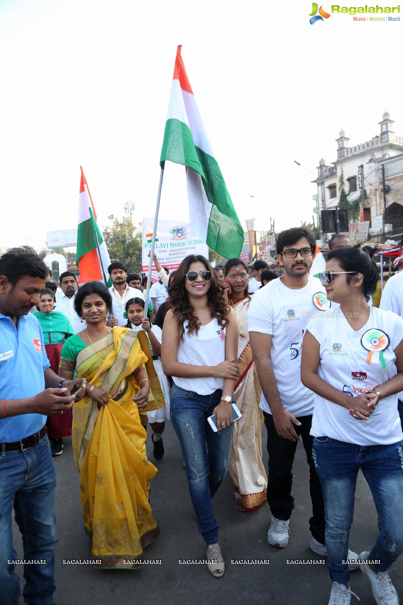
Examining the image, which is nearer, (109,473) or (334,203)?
(109,473)

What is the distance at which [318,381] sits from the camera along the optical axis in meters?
2.03

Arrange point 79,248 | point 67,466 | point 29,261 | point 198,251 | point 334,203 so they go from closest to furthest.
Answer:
point 29,261
point 67,466
point 79,248
point 198,251
point 334,203

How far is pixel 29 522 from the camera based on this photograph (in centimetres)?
212

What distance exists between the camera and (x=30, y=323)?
2.19m

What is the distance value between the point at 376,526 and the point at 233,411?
1.37 metres

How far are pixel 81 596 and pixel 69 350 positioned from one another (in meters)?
1.47

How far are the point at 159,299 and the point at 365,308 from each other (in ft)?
19.7

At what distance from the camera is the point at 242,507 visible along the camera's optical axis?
3141 millimetres

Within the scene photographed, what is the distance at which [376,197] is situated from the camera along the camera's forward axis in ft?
102

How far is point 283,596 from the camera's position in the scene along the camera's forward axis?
2225 millimetres

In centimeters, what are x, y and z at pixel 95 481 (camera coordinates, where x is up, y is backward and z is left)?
(-115, -256, 68)

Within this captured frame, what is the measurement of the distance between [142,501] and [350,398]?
1.60 meters

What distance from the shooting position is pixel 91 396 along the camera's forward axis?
265cm

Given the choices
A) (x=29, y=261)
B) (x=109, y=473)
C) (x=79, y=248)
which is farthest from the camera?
(x=79, y=248)

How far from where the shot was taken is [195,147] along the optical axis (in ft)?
11.1

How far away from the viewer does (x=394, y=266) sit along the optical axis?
4.22 m

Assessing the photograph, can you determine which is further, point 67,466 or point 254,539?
point 67,466

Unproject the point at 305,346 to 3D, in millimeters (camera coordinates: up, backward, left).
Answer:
(-229, -2109, -549)

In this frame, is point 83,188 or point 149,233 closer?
point 83,188

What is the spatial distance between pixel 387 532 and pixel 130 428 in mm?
1612

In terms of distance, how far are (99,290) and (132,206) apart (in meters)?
48.7

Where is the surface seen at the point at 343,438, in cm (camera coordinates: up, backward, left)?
(-67, -196, -70)
